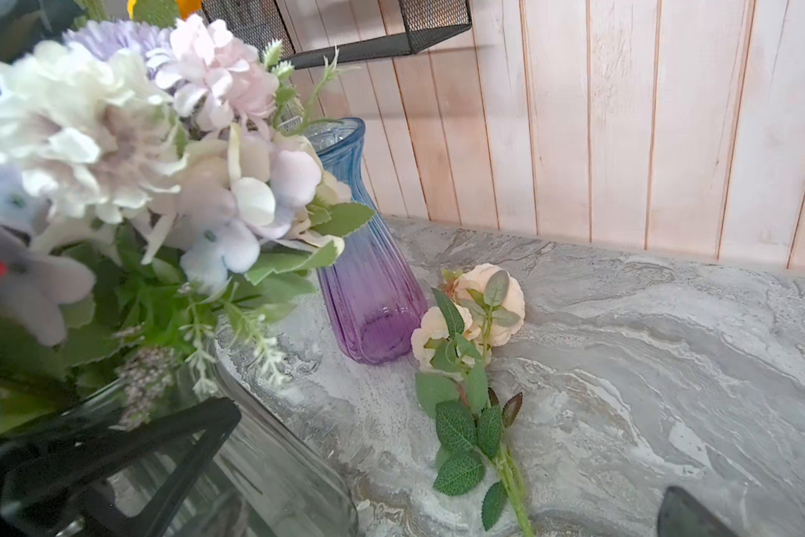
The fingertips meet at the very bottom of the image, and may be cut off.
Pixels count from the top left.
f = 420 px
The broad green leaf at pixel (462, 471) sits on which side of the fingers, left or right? right
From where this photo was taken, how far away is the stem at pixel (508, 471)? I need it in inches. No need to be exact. 12 in
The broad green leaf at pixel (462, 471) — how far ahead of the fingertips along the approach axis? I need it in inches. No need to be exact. 7 in
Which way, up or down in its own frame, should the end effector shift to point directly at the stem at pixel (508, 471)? down
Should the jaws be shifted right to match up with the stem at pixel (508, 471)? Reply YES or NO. YES
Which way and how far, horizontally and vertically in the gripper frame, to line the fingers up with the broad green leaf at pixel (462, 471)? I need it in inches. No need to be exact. right: 1 in; down: 8 in
